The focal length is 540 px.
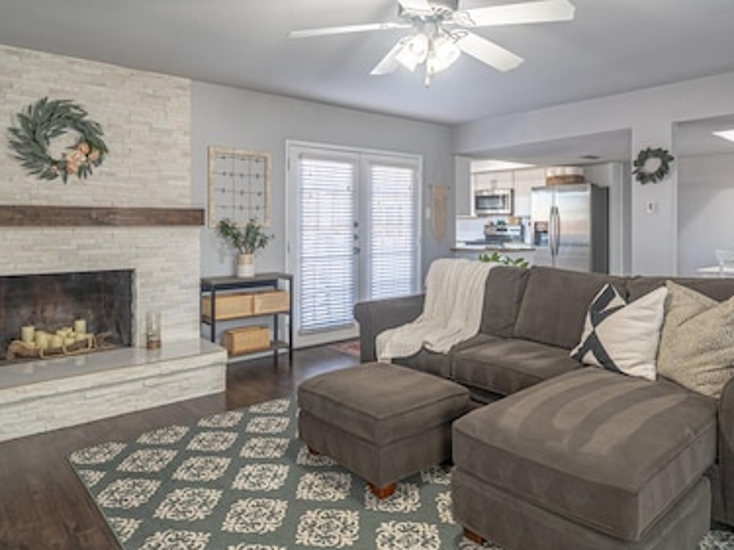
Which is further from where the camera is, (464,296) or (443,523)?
(464,296)

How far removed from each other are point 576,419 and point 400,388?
2.89 ft

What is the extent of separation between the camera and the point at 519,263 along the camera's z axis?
3997 millimetres

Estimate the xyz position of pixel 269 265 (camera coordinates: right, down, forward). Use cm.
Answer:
(-92, -11, 508)

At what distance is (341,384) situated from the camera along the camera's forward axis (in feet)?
8.97

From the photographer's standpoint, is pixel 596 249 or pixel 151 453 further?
pixel 596 249

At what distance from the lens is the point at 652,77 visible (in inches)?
167

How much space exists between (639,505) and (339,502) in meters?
1.30

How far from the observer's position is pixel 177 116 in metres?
4.37

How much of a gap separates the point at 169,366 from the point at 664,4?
3.84 metres

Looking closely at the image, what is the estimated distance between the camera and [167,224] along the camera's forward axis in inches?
167

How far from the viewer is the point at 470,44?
2486mm

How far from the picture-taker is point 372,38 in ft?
10.8

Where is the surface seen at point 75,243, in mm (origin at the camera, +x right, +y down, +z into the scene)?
(-2115, -240, 3899)

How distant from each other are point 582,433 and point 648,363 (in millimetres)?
932

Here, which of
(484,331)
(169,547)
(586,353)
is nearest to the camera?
(169,547)

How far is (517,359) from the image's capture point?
299cm

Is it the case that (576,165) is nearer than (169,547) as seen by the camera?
No

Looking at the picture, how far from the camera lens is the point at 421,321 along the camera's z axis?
151 inches

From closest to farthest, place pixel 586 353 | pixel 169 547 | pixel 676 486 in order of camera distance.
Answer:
pixel 676 486 → pixel 169 547 → pixel 586 353

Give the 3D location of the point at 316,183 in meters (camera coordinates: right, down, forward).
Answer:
(-0.51, -0.95, 5.36)

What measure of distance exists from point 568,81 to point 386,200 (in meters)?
2.34

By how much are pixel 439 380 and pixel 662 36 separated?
8.57 feet
